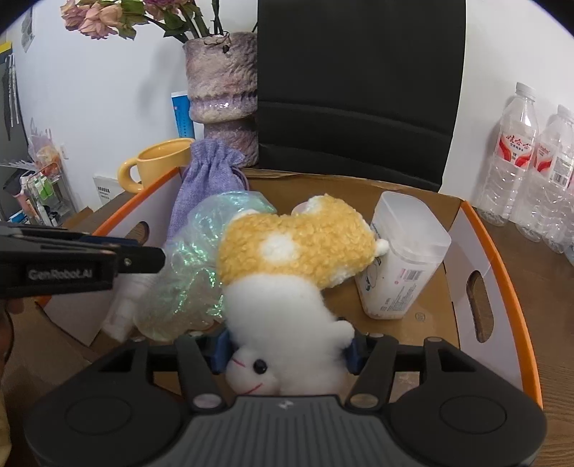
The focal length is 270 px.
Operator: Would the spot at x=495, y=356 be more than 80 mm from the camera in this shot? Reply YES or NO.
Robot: YES
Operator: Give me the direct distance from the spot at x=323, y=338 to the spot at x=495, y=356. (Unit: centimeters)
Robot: roughly 13.0 cm
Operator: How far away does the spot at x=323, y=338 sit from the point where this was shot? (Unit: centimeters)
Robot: roughly 10.4 cm
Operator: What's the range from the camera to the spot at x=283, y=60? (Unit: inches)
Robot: roughly 10.4 in
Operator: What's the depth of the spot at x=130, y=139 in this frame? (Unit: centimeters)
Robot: roughly 67.3 cm
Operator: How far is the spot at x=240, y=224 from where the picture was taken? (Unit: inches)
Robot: roughly 5.6 in
